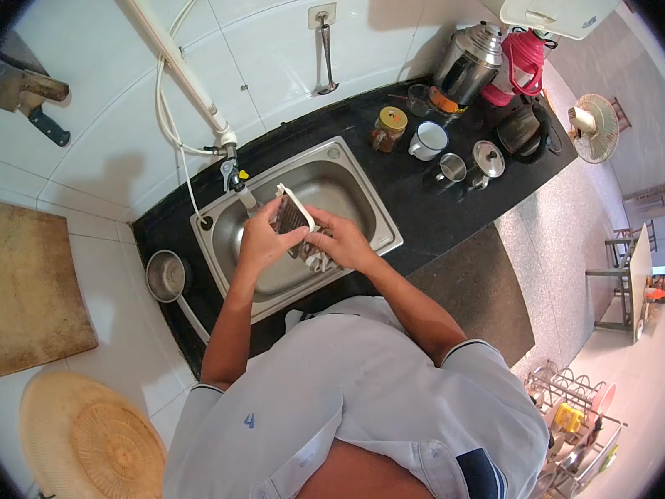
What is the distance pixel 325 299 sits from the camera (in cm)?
72.3

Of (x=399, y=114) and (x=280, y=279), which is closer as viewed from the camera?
(x=399, y=114)

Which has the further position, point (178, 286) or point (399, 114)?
point (178, 286)

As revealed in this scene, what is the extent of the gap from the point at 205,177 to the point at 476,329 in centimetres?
155.4

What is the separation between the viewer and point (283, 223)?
1.673 ft

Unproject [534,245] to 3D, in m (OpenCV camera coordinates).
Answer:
(1.351, -0.032, 1.313)

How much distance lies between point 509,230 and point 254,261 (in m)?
1.586

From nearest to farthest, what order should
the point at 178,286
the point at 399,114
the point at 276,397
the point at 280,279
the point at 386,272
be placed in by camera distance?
the point at 276,397, the point at 386,272, the point at 399,114, the point at 178,286, the point at 280,279

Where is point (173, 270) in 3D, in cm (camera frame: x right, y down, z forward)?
(-46.6, 6.1, 64.1)

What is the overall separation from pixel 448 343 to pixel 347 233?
0.257 m

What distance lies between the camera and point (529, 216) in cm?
133.2

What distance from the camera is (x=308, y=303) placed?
728mm

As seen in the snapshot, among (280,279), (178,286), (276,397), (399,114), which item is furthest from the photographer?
(280,279)

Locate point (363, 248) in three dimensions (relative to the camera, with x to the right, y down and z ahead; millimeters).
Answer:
(52, -1, 423)

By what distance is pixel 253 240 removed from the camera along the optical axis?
39.5 cm

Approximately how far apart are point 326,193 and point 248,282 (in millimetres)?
489

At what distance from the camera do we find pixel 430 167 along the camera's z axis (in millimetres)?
710

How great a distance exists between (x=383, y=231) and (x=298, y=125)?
1.242 ft

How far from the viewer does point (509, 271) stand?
1320mm

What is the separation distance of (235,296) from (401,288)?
0.879 feet

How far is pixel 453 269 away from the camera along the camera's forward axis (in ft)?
4.302

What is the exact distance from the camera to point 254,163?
69.0 centimetres
